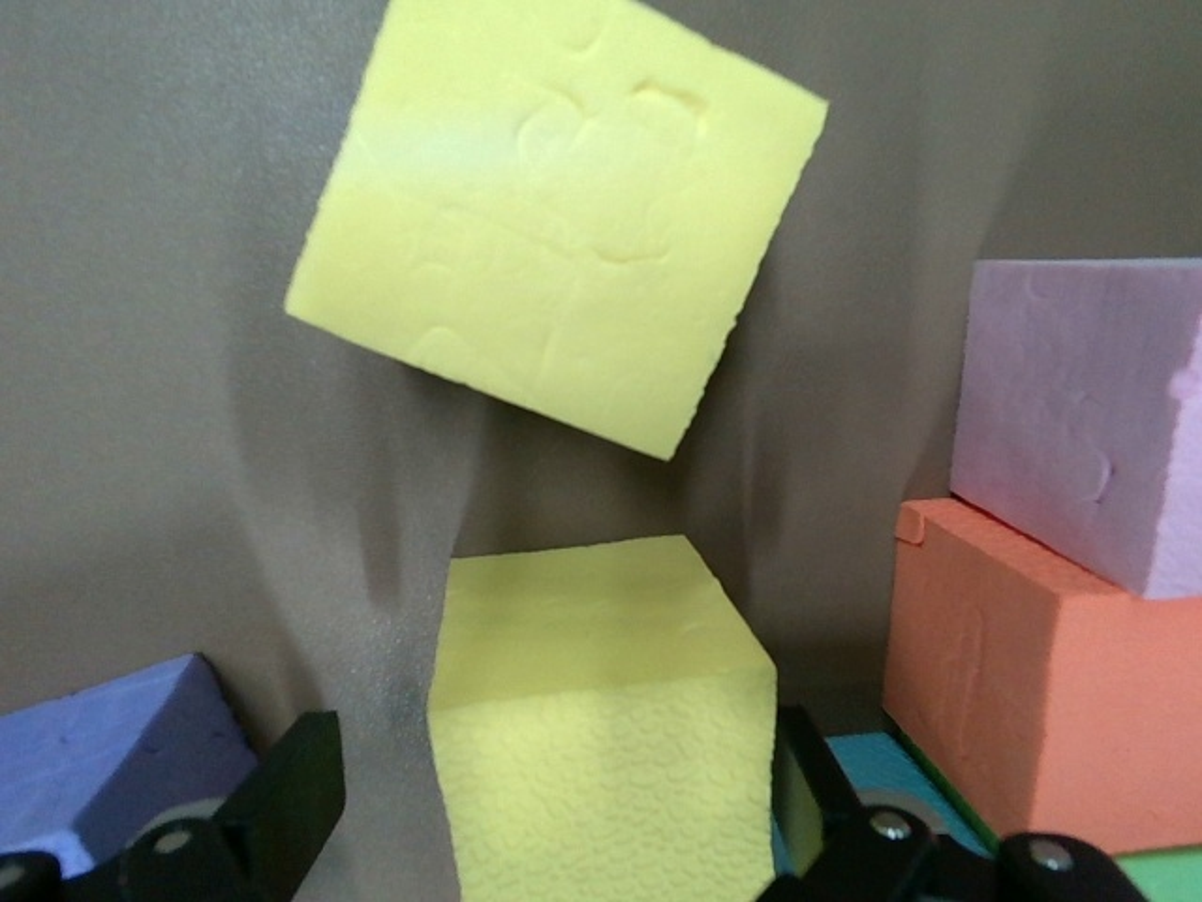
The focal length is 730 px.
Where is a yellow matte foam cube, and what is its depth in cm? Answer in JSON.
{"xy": [603, 694], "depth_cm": 12.1}
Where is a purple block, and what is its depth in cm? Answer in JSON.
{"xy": [1078, 431], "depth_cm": 14.4}
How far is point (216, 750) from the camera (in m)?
0.166
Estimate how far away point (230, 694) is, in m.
0.178
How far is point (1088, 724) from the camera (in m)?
0.141
